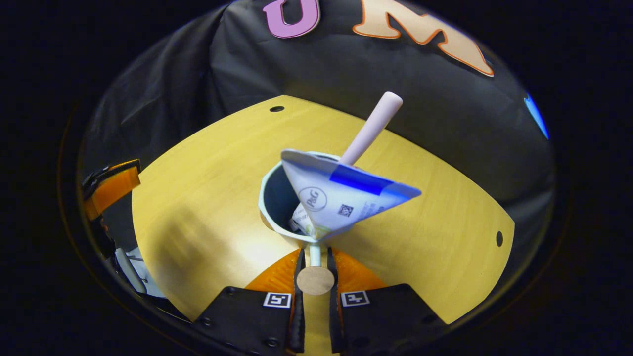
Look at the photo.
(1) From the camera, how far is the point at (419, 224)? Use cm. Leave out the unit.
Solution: 19.1
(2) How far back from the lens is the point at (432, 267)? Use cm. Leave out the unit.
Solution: 14.2
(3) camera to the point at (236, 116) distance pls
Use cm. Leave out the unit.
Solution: 43.1
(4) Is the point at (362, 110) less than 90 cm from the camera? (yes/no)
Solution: Yes
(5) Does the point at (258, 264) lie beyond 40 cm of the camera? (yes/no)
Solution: No
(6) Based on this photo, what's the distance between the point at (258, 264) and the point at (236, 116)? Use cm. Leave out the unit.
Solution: 48.7
